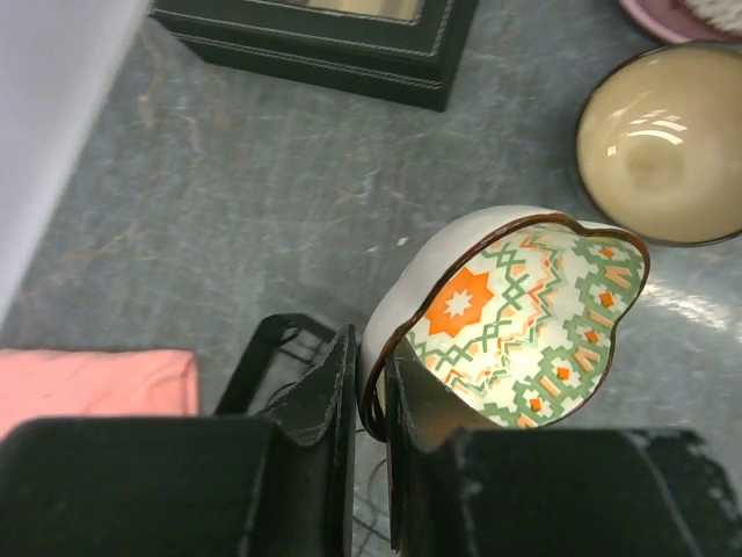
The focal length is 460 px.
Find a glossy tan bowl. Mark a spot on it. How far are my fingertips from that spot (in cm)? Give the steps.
Where the fingertips would meet: at (372, 337), depth ≈ 14.9 cm
Glossy tan bowl: at (661, 124), depth ≈ 32.8 cm
Ahead = object depth - fingertip depth = 32.8 - 14.9 = 17.9 cm
Right of the fingertips ≈ 20.9 cm
Down from the fingertips ≈ -13.2 cm
Distance = √(ahead² + right² + down²) = √(17.9² + 20.9² + (-13.2)²) = 30.5 cm
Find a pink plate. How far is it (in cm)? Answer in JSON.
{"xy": [668, 20], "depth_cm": 33.1}
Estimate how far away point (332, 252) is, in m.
0.40
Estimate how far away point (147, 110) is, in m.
0.45
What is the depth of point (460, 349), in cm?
17.6
